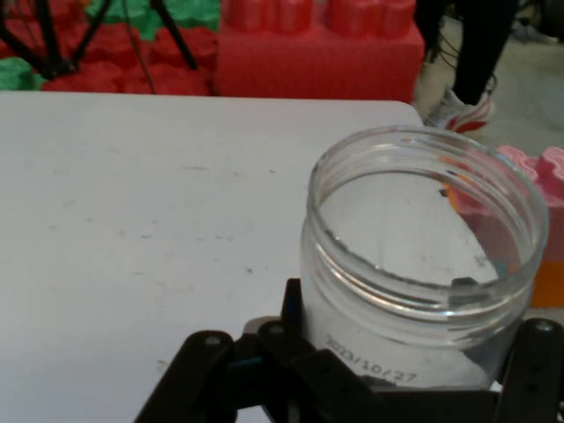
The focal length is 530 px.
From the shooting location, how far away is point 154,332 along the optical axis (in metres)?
0.457

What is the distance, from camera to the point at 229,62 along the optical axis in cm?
78.2

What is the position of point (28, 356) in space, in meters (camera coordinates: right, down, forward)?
(-0.204, 0.117, 0.433)

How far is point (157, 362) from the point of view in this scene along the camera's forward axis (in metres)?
0.435

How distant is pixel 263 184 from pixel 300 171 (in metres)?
0.051

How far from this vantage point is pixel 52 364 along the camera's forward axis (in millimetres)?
429

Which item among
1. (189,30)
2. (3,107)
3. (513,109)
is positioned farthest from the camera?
(513,109)

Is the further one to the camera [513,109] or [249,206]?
[513,109]

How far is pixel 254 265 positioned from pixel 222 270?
3.1cm

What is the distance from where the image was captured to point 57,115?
27.61 inches

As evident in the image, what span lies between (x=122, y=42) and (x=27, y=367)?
722mm

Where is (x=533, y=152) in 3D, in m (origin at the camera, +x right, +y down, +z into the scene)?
(0.785, -0.187, 1.682)

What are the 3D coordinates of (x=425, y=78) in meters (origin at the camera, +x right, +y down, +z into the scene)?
(0.540, -0.504, 2.028)

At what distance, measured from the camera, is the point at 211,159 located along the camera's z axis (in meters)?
0.646

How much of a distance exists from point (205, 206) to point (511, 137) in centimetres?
143.3

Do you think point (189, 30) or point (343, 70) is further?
point (189, 30)

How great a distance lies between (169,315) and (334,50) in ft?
1.583

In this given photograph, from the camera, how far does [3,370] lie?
423 mm

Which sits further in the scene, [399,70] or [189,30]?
[189,30]

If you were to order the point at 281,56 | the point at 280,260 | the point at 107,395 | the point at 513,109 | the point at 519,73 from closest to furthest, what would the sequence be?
1. the point at 107,395
2. the point at 280,260
3. the point at 281,56
4. the point at 513,109
5. the point at 519,73

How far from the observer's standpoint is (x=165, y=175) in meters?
0.618

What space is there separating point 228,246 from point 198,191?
9.4 cm

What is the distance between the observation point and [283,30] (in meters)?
0.776
